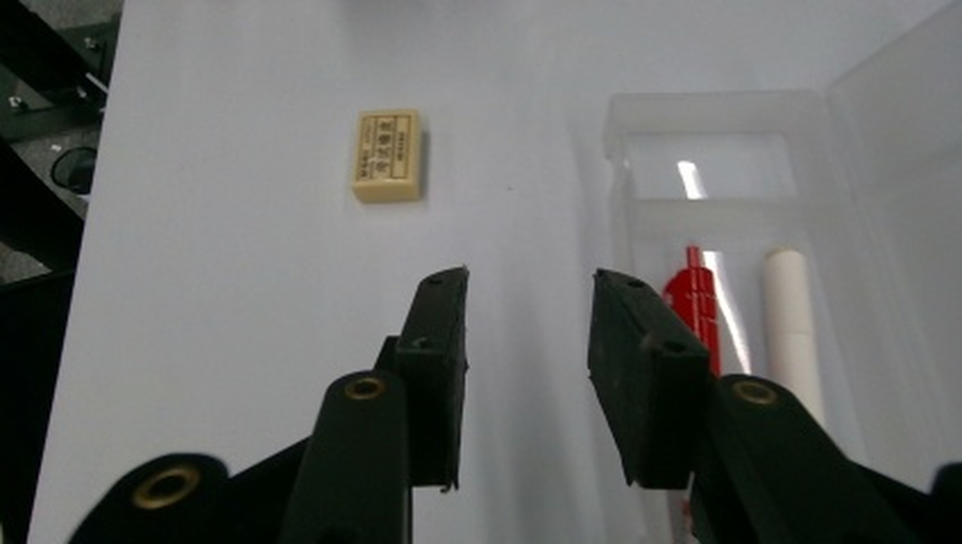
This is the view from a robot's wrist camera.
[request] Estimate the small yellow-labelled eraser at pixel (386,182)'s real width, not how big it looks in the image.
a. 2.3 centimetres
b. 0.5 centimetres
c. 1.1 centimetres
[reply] a
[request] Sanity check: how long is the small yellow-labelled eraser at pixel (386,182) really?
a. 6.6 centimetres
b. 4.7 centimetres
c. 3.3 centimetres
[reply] c
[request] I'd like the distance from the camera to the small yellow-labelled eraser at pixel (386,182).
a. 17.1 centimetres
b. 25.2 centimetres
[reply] a
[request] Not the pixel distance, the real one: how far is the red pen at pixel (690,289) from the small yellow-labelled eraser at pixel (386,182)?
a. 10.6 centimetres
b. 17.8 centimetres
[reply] a
